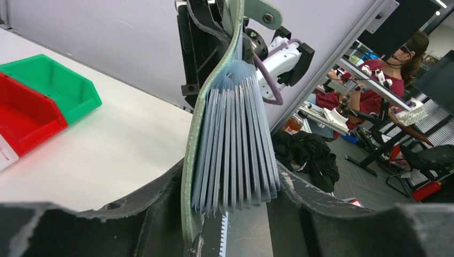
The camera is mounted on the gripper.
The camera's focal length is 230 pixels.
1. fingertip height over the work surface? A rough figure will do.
Roughly 40 cm
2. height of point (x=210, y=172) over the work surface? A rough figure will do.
Roughly 43 cm
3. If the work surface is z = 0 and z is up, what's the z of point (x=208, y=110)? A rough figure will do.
Roughly 45 cm
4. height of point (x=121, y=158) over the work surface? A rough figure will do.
Roughly 0 cm
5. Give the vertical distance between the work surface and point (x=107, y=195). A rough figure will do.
Roughly 0 cm
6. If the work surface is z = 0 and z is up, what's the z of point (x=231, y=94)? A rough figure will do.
Roughly 45 cm
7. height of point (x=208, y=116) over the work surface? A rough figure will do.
Roughly 45 cm
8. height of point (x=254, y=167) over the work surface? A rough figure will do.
Roughly 44 cm
